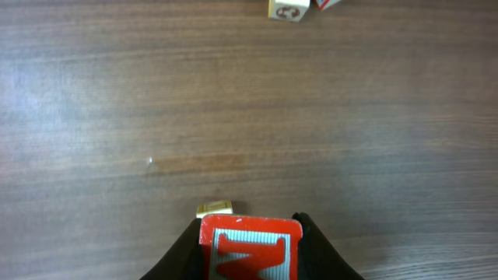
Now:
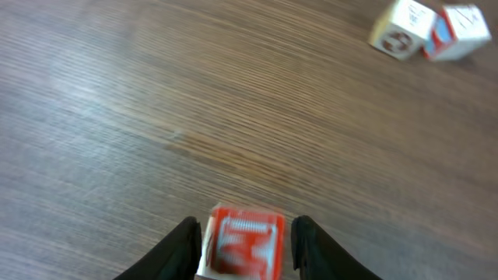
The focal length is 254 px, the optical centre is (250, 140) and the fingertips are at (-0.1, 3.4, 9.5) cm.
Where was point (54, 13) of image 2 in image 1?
out of view
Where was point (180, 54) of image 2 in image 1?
[118, 97]
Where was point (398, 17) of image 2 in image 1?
out of view
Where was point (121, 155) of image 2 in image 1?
[117, 194]
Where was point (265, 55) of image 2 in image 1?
[185, 68]
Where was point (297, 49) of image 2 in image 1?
[209, 50]
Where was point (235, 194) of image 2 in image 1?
[208, 185]
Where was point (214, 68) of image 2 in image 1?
[150, 99]
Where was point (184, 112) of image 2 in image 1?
[144, 145]
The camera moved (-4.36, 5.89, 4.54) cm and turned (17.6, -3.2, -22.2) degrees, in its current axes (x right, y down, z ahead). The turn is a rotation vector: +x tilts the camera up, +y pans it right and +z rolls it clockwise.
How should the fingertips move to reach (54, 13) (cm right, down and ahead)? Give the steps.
Same point in image 1: out of view, so can't triangulate
Depth ≈ 19.0 cm
Right of the camera ≈ -14.9 cm
Down from the camera ≈ -9.7 cm
From the fingertips = (right, down, depth) - fingertips = (-14.9, -9.7, 19.0) - (-0.1, 3.4, 9.5) = (-14.8, -13.1, 9.5) cm
Would the fingertips close on that exact spot? no
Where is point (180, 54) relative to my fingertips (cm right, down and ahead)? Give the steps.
Same point in image 1: (118, 97)
Lens distortion: small
Corrected for the turn = (118, 97) rotated by (-17.6, 3.2, 22.2) degrees = (149, 132)
Disparity in y = 132 - 54 = 78 px
Pixels from centre = 132 - 140 = -8 px
Depth = (focal length * move down - pixels from centre * move ahead) / disparity = (254 * 5.89 - (-8) * 4.54) / 78 = (1496.06 - (-36.32)) / 78 = 1532.38 / 78 = 19.6 cm
Right of the camera = (x - centre x) * depth / focal length = (180 - 250) * 19.6 / 254 = -5.4 cm
Down from the camera = (y - centre y) * depth / focal length = (54 - 140) * 19.6 / 254 = -6.6 cm
From the fingertips = (right, down, depth) - fingertips = (-5.4, -6.6, 19.6) - (-0.1, 3.4, 9.5) = (-5.3, -10.0, 10.1) cm
Would the fingertips close on that exact spot? no
